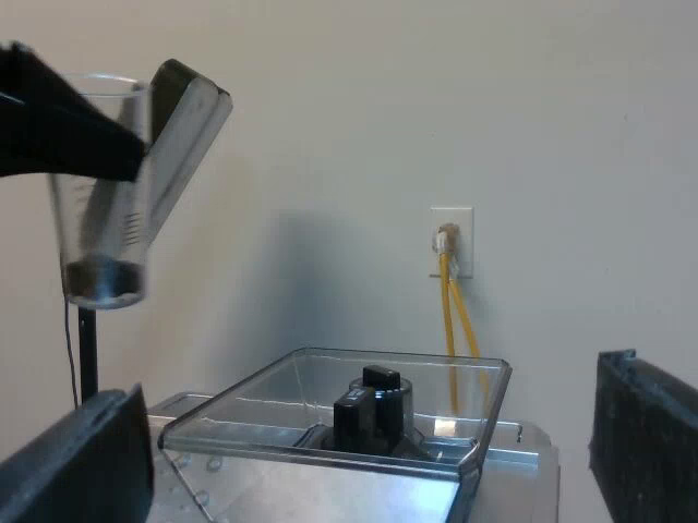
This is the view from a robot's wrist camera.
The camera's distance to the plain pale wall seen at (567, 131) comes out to one thousand one hundred thirty-seven millimetres.
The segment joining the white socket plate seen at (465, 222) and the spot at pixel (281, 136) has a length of three hundred seventy-four millimetres.
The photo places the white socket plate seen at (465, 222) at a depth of one thousand one hundred eighty-seven millimetres.
